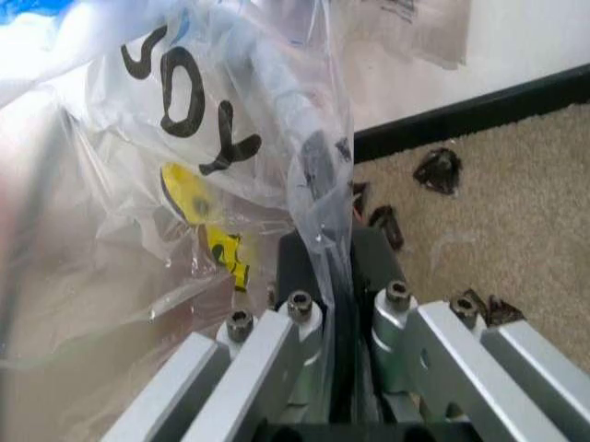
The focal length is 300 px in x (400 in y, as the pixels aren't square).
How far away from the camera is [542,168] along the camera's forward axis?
402 millimetres

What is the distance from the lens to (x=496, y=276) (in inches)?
14.79

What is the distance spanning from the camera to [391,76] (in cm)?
42.0

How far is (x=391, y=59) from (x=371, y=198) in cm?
16.1

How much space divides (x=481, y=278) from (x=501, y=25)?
0.233 metres

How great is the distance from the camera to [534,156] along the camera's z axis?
411 millimetres

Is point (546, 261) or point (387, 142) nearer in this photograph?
point (546, 261)

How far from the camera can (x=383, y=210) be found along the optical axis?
472 millimetres

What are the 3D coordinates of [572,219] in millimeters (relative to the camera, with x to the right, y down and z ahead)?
(348, -5, 366)

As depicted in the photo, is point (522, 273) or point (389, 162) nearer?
point (522, 273)

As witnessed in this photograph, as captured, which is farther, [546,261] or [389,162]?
[389,162]

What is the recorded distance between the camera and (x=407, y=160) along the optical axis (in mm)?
487

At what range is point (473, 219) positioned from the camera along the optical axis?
0.413m

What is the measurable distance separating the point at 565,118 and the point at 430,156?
0.174 m

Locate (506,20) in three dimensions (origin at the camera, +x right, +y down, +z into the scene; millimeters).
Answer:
(256, -182, 352)

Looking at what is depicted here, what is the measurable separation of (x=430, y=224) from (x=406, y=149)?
0.110 meters

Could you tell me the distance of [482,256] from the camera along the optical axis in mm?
391

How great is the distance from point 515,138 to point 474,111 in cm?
6.5

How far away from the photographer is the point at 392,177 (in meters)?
0.488

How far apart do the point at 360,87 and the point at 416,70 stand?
75mm

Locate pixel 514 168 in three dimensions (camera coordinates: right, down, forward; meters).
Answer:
(0.314, -0.060, 0.416)
